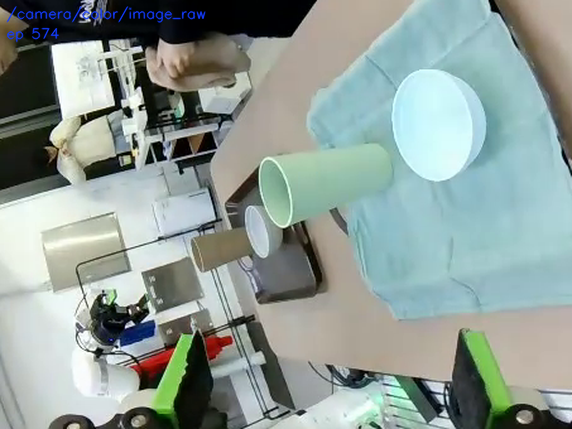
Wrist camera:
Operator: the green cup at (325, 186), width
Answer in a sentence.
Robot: The span of the green cup at (325, 186) from edge to edge is 7.5 centimetres.
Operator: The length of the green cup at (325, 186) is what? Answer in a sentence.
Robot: The object referred to as the green cup at (325, 186) is roughly 17.5 centimetres long.
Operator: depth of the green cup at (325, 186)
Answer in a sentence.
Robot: The z-distance from the camera to the green cup at (325, 186) is 53.9 centimetres.
